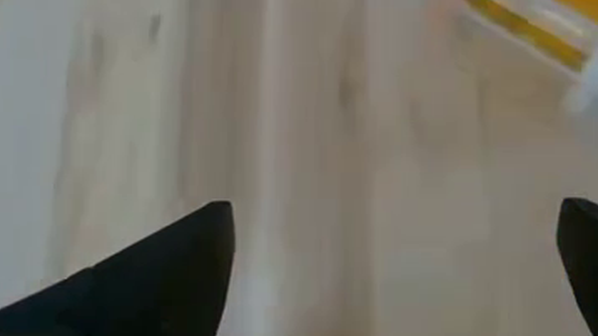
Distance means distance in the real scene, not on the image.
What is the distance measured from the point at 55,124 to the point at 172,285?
0.185m

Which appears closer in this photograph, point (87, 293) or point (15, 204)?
point (87, 293)

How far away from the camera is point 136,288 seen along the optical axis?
0.074m

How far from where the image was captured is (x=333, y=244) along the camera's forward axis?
0.206 metres

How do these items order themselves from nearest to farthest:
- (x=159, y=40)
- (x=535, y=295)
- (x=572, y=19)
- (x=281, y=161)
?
(x=572, y=19) < (x=535, y=295) < (x=281, y=161) < (x=159, y=40)

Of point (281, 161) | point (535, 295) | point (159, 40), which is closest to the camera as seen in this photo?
point (535, 295)

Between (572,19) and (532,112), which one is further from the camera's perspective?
(532,112)

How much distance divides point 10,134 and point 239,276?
122mm

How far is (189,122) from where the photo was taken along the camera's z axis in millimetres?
230

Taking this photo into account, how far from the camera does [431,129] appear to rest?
208 mm

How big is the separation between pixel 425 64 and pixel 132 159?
0.416ft

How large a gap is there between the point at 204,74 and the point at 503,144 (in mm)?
127

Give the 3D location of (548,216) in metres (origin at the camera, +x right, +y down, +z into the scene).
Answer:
(0.091, 0.018, 0.191)

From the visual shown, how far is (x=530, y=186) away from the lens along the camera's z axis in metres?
0.195

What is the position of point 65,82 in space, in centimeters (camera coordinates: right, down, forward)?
(-10.2, -3.8, 24.7)

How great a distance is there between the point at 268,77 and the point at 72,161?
0.294 ft

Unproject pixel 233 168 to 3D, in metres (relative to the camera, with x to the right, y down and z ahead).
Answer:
(-0.026, 0.000, 0.222)

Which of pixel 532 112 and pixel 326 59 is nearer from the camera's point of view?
pixel 532 112

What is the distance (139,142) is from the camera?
9.17 inches

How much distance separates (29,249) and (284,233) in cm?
10.6

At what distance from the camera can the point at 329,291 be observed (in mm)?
203

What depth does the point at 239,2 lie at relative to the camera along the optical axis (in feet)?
0.785

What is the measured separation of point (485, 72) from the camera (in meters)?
0.208
